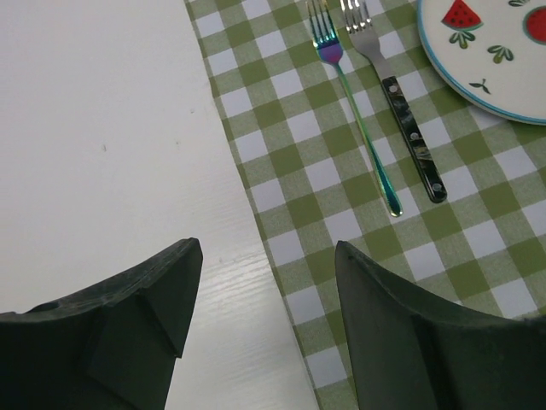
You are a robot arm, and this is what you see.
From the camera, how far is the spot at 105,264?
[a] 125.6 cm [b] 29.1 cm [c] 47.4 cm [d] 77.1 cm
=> b
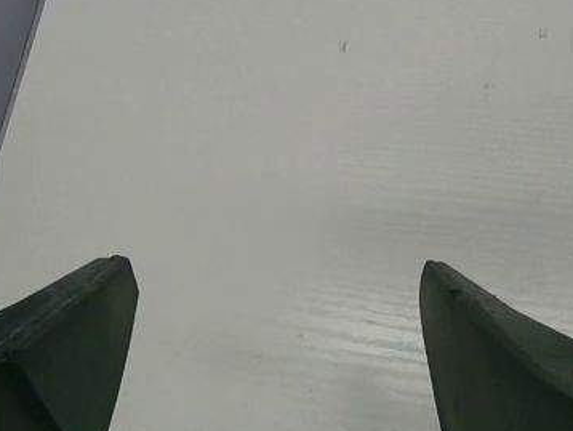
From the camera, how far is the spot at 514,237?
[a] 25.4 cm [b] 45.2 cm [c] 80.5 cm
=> a
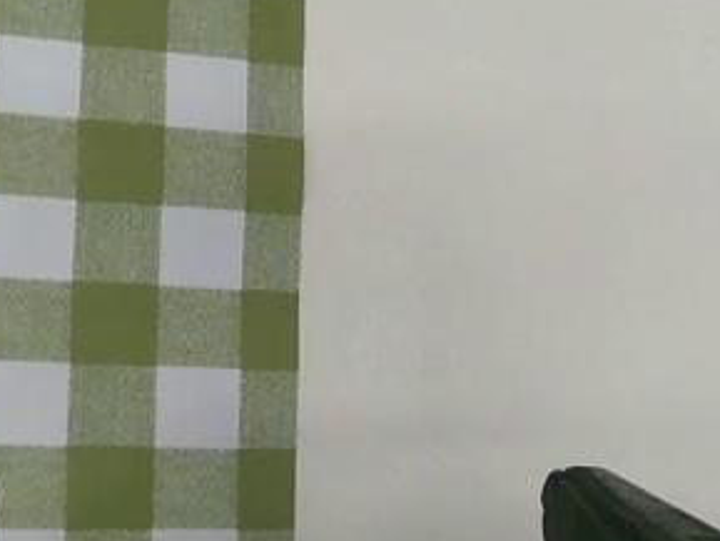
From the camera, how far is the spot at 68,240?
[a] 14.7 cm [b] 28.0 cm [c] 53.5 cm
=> b
